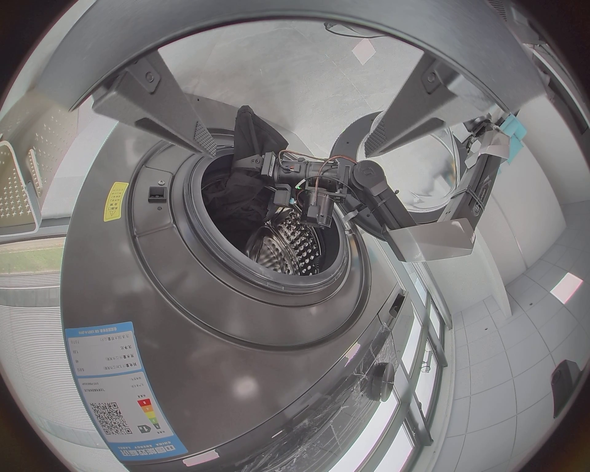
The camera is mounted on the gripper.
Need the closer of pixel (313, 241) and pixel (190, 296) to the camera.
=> It looks like pixel (190, 296) is nearer.
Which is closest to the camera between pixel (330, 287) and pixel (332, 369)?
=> The nearer one is pixel (332, 369).
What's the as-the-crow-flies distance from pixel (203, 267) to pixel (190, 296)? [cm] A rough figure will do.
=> approx 3 cm
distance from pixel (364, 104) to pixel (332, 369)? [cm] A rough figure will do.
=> roughly 98 cm
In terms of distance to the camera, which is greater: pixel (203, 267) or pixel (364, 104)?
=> The farther one is pixel (364, 104).
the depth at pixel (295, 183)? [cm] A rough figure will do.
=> Close to 28 cm.
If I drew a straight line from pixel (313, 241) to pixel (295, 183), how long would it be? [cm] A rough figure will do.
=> Close to 20 cm.
